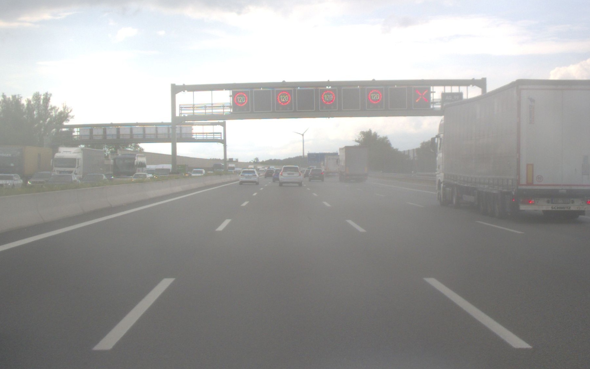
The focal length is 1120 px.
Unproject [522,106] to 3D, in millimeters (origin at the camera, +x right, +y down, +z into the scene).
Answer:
(6499, -2203, 32118)

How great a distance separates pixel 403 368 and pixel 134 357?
215 cm

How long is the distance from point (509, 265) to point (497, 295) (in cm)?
436

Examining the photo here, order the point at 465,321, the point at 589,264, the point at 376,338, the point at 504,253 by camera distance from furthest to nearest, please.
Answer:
the point at 504,253, the point at 589,264, the point at 465,321, the point at 376,338

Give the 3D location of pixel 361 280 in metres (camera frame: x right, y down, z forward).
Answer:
(0.91, 1.30, 15.38)

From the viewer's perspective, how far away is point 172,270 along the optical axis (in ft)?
55.4

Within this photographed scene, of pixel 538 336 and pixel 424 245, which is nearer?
pixel 538 336

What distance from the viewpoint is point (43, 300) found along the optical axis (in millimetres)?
12939

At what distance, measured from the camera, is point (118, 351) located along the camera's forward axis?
934cm

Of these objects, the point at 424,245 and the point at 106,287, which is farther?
the point at 424,245

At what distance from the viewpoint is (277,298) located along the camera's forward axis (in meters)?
13.1

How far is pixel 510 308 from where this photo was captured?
1236 cm

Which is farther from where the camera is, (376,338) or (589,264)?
(589,264)

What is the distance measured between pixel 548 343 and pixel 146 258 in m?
10.2

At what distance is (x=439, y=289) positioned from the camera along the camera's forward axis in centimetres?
1424

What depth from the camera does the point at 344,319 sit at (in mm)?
11243

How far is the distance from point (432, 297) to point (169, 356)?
4.87 m

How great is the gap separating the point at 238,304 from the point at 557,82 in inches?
776

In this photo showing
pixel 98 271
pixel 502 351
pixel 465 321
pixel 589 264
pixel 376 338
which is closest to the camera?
pixel 502 351

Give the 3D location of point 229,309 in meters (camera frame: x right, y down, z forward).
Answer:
(-0.71, 1.34, 12.18)

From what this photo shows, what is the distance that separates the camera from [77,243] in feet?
73.2

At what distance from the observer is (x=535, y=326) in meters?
11.0

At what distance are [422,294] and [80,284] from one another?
4507 mm
